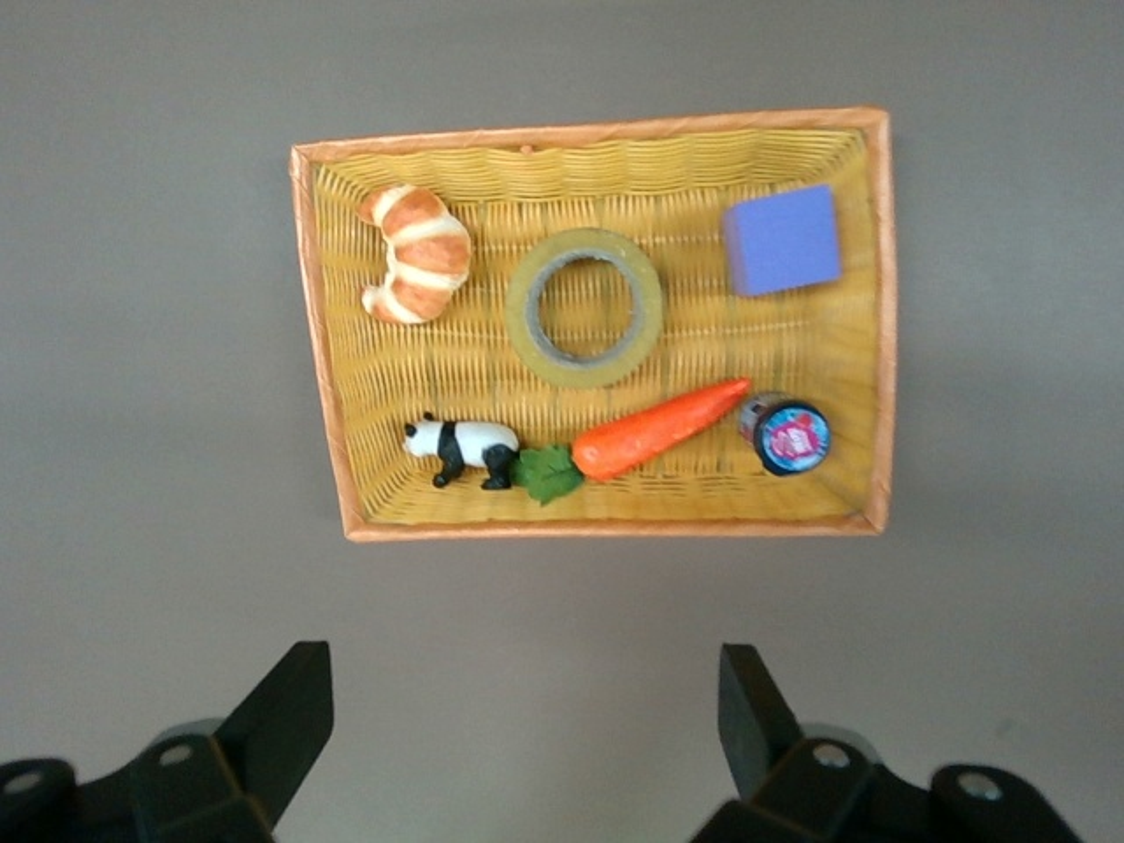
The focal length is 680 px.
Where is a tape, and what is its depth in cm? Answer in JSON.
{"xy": [559, 367], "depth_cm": 48.2}
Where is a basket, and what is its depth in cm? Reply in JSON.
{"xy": [657, 183], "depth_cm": 48.8}
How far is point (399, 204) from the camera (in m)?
0.47
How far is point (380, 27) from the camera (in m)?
0.49
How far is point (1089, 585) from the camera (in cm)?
53.4
